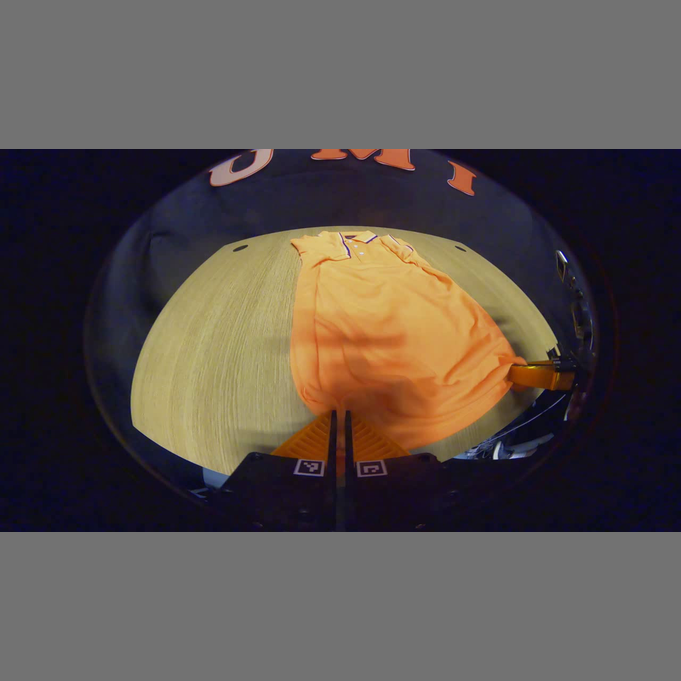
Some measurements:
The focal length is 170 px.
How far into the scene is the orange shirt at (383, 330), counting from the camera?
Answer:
19.5 centimetres
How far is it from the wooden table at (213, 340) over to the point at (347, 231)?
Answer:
57.4 centimetres
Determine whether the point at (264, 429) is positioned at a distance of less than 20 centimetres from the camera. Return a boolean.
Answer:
True
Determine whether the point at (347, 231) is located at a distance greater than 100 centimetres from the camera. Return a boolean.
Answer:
False
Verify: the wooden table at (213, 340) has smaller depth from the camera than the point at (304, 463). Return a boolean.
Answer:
False
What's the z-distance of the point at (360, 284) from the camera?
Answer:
25.0 centimetres
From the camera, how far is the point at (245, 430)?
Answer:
12.9 centimetres
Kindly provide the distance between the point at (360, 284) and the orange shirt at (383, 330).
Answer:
10.5 centimetres
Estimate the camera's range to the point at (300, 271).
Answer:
27.4 centimetres
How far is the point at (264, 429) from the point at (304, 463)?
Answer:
9.1 centimetres
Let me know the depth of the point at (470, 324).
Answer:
19.8 centimetres
